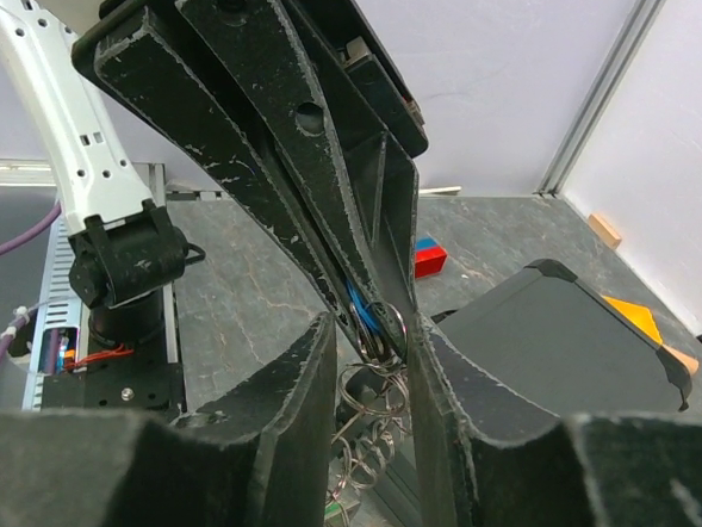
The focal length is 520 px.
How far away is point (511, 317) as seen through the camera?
51.0 cm

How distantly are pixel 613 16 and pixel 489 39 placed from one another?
0.218m

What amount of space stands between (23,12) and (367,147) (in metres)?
0.359

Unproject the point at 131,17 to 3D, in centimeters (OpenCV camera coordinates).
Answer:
(-5.6, -6.3, 13.4)

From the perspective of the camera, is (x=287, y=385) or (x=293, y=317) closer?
(x=287, y=385)

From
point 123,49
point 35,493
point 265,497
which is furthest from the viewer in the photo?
point 123,49

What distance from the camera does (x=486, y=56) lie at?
0.791 meters

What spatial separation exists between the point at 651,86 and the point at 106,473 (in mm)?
968

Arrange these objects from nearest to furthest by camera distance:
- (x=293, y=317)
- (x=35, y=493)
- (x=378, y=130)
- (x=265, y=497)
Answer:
(x=35, y=493) < (x=265, y=497) < (x=378, y=130) < (x=293, y=317)

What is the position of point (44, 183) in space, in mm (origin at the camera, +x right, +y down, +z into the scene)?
(-393, -104, 679)

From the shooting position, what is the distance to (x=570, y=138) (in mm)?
945

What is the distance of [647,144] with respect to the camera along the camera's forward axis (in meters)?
0.817

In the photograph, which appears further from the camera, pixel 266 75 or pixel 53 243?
pixel 53 243

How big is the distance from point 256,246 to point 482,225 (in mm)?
368

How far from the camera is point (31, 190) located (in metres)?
0.664

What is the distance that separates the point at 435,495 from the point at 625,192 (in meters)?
0.931

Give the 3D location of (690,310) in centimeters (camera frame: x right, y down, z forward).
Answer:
(52.3, 7.2, 76.1)

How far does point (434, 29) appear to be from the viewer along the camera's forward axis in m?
0.737

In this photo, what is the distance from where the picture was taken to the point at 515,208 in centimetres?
89.4

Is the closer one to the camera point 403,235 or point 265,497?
point 265,497

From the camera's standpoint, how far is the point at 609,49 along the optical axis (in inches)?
33.18

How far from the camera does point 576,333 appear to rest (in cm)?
51.7

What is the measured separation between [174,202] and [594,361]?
558 millimetres
